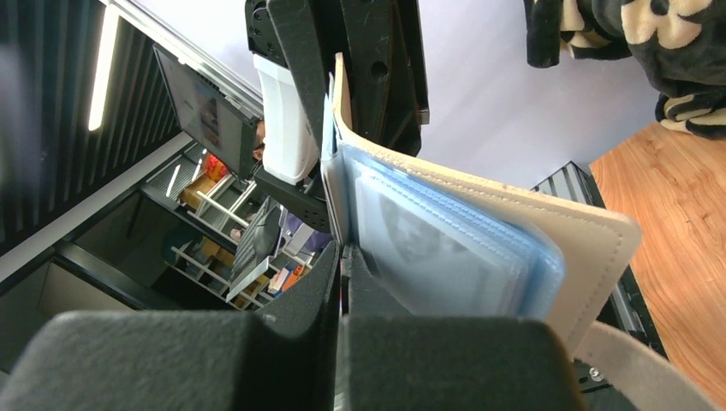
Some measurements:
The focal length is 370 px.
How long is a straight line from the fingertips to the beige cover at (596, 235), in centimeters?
Approximately 8.8 cm
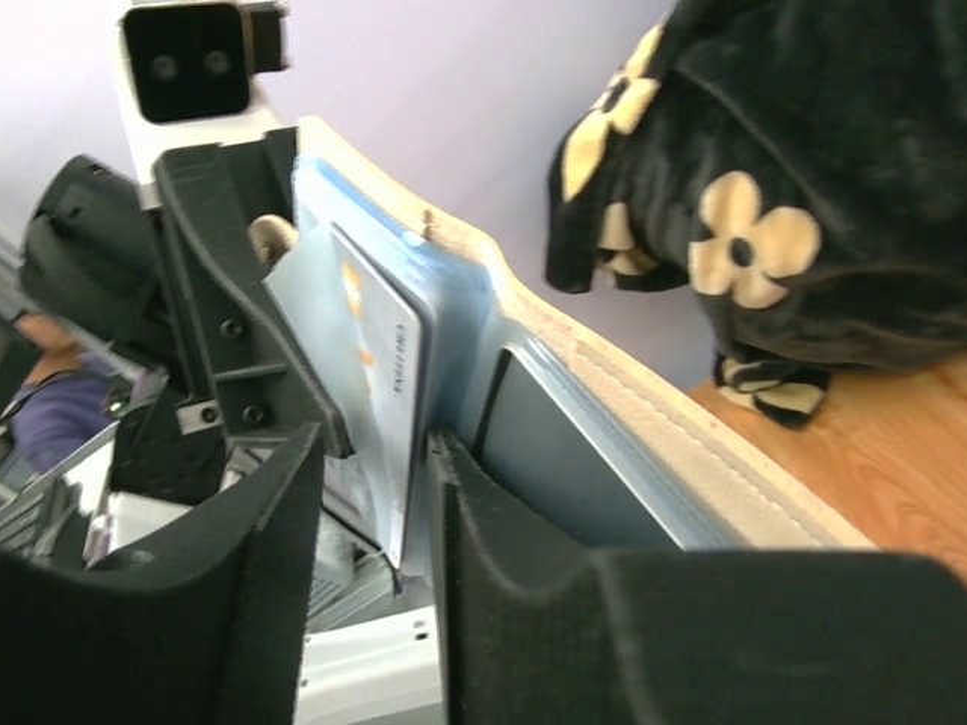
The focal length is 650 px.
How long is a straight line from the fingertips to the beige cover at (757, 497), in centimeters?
Approximately 8.2 cm
